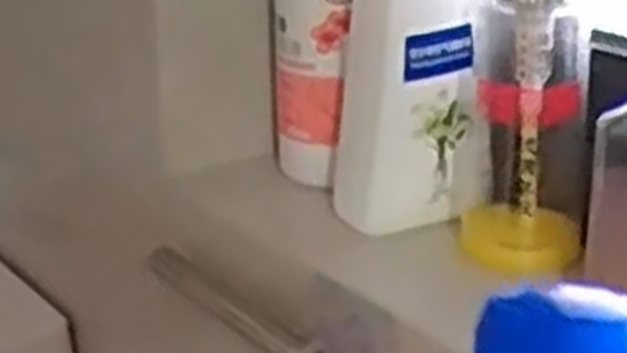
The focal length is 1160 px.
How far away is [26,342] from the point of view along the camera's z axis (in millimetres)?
883

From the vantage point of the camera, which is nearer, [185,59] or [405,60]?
[405,60]

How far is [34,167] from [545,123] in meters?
0.57

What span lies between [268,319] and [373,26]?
0.687 ft

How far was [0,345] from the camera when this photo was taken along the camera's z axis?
0.89 meters

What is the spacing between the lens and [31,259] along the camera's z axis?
1.00 m

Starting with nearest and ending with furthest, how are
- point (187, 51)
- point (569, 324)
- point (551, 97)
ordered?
1. point (569, 324)
2. point (551, 97)
3. point (187, 51)

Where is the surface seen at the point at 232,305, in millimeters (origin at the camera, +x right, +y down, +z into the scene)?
(-50, 79, 710)

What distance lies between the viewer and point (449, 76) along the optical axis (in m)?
0.61

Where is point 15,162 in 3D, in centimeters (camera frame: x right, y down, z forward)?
(-26.2, -1.2, 101.7)

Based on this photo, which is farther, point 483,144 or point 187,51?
point 187,51

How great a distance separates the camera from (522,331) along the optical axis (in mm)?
195

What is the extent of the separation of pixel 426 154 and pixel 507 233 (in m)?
0.06

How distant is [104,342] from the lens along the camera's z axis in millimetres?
871

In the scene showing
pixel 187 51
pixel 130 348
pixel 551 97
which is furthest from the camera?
pixel 130 348

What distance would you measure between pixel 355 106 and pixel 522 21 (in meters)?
0.11

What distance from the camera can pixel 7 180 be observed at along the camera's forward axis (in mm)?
1008

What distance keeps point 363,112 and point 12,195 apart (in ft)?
1.58

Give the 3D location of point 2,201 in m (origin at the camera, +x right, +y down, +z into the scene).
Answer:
(-0.268, 0.022, 0.998)

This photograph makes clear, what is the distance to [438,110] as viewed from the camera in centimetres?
61.2

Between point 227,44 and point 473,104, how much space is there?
6.60 inches

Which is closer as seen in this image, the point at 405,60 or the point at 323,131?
the point at 405,60

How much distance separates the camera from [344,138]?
2.096ft
